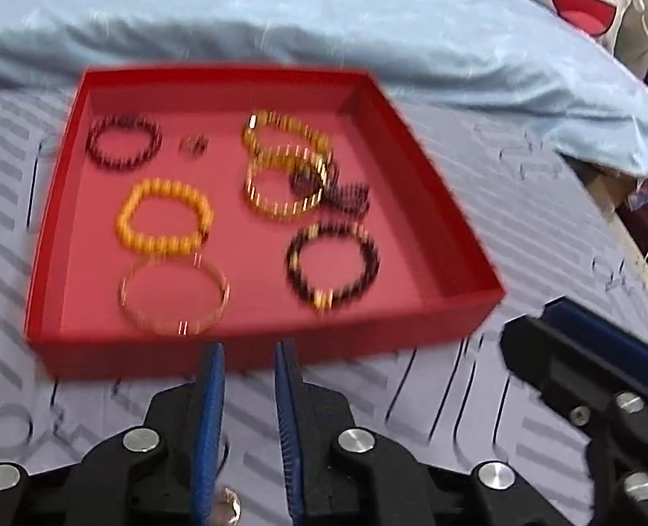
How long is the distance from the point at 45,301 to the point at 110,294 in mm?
47

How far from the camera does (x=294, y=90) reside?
0.37 metres

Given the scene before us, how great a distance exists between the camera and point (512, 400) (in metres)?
0.26

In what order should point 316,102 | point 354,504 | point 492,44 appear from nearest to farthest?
point 354,504, point 316,102, point 492,44

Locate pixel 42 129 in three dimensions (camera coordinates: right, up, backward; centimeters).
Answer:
(-22.9, 11.0, -31.4)

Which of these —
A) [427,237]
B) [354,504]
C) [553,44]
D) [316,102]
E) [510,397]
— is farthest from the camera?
[553,44]

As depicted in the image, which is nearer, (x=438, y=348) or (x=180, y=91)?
(x=438, y=348)

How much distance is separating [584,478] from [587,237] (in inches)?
8.94

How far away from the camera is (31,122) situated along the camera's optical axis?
0.32 m

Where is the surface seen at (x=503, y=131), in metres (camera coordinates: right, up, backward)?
(0.203, 0.140, -0.467)

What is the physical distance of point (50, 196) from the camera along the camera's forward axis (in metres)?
0.21

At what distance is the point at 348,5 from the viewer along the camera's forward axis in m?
0.53

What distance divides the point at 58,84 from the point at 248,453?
440mm

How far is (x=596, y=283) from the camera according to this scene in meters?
0.34

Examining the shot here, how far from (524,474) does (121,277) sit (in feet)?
0.86

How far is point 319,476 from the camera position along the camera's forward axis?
0.07m

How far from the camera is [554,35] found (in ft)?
2.50

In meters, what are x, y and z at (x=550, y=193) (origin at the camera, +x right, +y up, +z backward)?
(0.224, 0.064, -0.407)

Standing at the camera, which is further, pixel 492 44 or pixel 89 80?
pixel 492 44

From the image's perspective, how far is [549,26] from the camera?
80.2 cm

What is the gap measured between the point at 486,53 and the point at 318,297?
0.46 meters

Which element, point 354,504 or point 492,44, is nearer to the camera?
point 354,504

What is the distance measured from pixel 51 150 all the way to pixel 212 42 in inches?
8.80
